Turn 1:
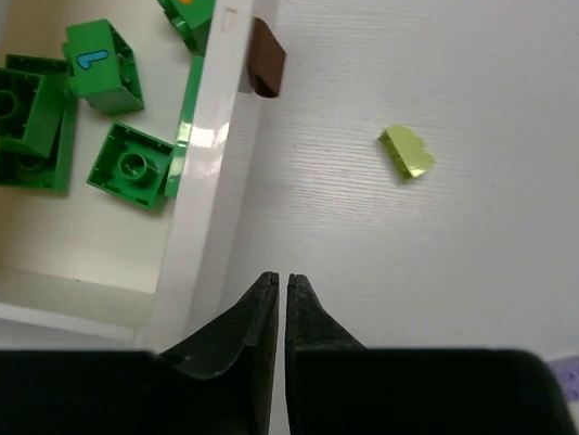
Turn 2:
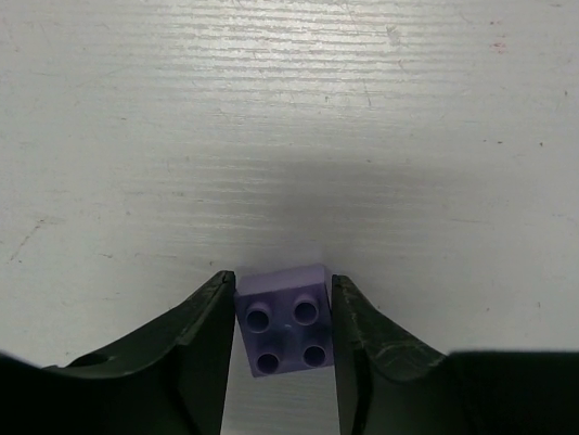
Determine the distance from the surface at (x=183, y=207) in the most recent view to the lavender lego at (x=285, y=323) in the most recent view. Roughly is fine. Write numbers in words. Fifty-five millimetres
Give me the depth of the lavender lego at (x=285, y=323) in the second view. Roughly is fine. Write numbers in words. One hundred forty-two millimetres
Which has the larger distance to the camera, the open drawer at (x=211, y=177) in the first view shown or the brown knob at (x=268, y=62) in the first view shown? The brown knob
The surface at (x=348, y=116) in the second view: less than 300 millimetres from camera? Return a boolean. True
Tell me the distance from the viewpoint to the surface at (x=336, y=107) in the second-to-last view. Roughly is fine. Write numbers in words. Three hundred eighty-four millimetres
